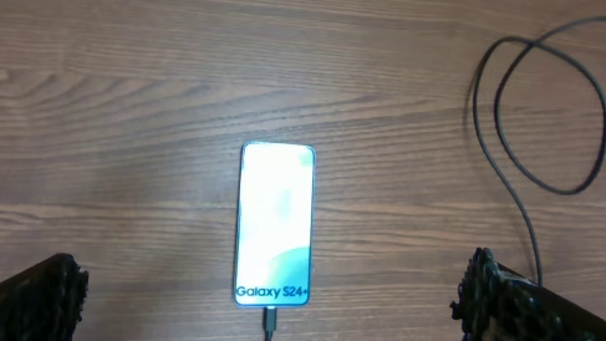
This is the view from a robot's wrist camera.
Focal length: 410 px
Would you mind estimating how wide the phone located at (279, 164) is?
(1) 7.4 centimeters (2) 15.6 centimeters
1
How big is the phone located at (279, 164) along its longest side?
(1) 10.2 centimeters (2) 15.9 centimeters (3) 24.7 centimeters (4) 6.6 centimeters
2
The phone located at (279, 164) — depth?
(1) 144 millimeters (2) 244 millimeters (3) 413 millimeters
3
